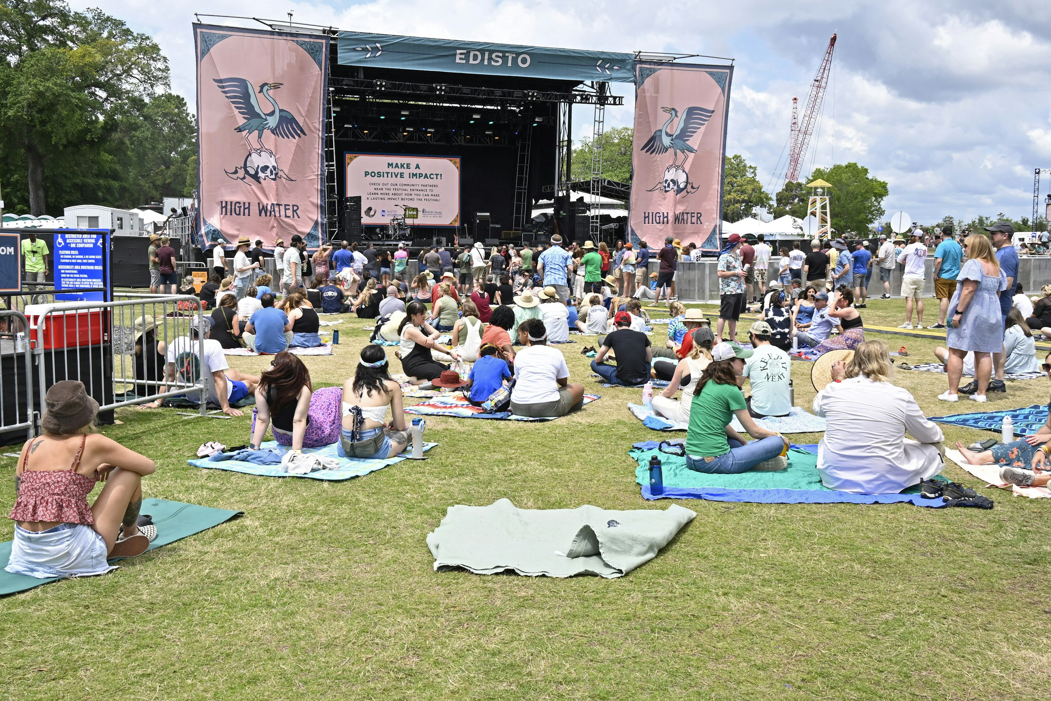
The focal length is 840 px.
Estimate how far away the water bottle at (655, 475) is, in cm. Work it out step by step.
Edge pixels: (653, 455), (657, 497)
Physical size: about 26.8 cm
Size in pixels = sqrt((657 - 653)^2 + (497 - 455)^2) = 42 px
Depth = focal length * physical size / size in pixels = 840 * 26.8 / 42 = 536.0 cm
